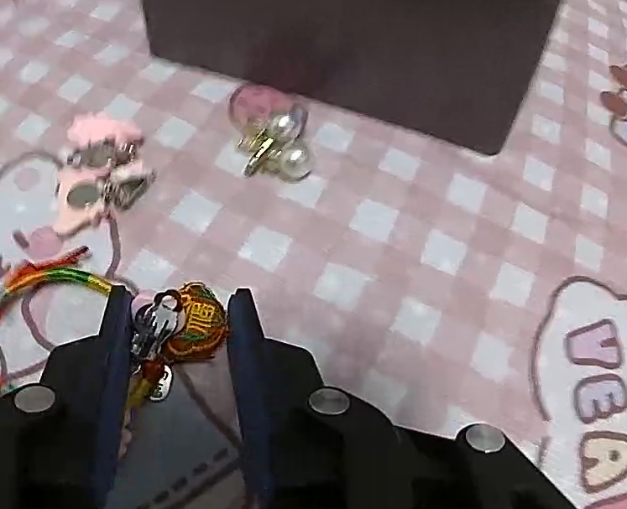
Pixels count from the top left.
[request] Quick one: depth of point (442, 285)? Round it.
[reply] Roughly 15 cm from the viewpoint.
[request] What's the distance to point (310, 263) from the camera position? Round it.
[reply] Estimated at 15 cm.
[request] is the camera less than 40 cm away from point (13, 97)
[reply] Yes
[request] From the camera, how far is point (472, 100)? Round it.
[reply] Depth: 16 cm.
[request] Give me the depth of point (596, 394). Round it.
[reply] I'd estimate 13 cm.
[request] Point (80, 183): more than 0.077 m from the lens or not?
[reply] Yes
